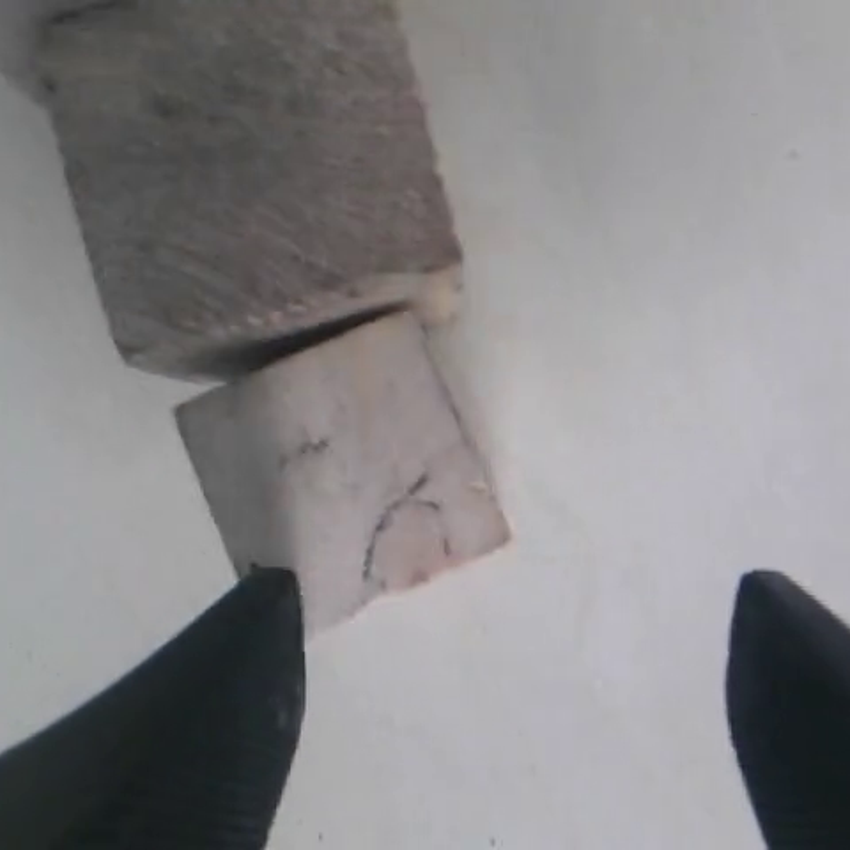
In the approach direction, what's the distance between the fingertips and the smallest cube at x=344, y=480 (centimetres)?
1.3 cm
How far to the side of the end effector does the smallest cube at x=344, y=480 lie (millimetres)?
left 24 mm
